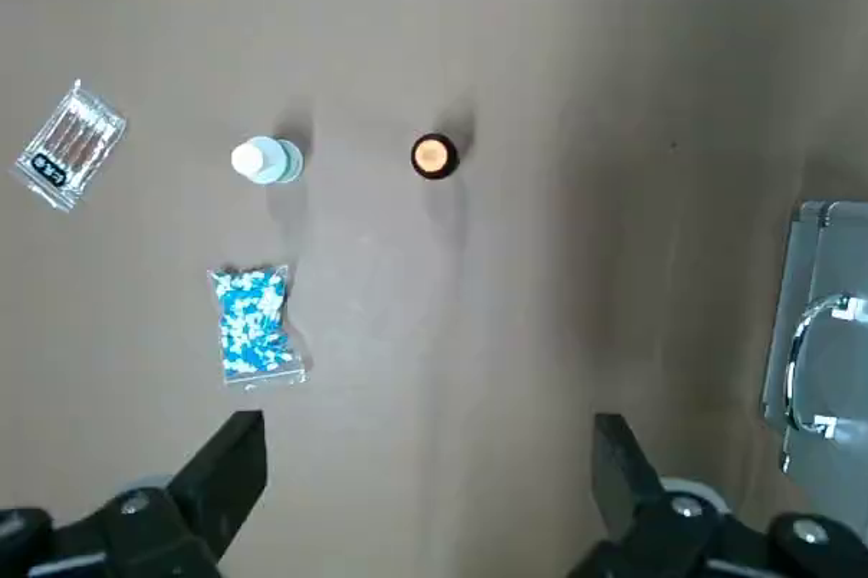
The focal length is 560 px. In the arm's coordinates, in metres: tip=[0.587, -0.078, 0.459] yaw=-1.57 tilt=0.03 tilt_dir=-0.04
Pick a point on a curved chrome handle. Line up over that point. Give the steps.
Curved chrome handle: pixel (822, 426)
Where the gripper would land: (461, 248)
Offset right in the image ≈ 0.283 m
Offset up in the image ≈ -0.121 m
Image right, in the arm's axes = (cos(yaw), sin(yaw)) = (cos(-1.57), sin(-1.57)) = (0.001, -1.000)
Image up, in the arm's axes = (-sin(yaw), cos(yaw)) = (1.000, 0.001)
Move = offset right × image right + offset up × image up = 0.283 × (0.001, -1.000) + (-0.121) × (1.000, 0.001) = (-0.121, -0.283) m
New position = tip + move = (0.587, -0.078) + (-0.121, -0.283) = (0.466, -0.361) m
Length of the move = √((-0.121)² + (-0.283)²) = 0.308 m
Already lined up (within 0.02 m)? 0.308 ≥ 0.02, so no
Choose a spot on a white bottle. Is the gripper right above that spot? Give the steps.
White bottle: pixel (263, 160)
Where the gripper would land: (461, 248)
Offset right in the image ≈ -0.182 m
Offset up in the image ≈ 0.093 m
Image right, in the arm's axes = (cos(yaw), sin(yaw)) = (cos(-1.57), sin(-1.57)) = (0.001, -1.000)
Image up, in the arm's axes = (-sin(yaw), cos(yaw)) = (1.000, 0.001)
Move = offset right × image right + offset up × image up = -0.182 × (0.001, -1.000) + 0.093 × (1.000, 0.001) = (0.093, 0.182) m
New position = tip + move = (0.587, -0.078) + (0.093, 0.182) = (0.680, 0.104) m
Length of the move = √(0.093² + 0.182²) = 0.204 m
Lined up (within 0.02 m)? 0.204 ≥ 0.02, so no
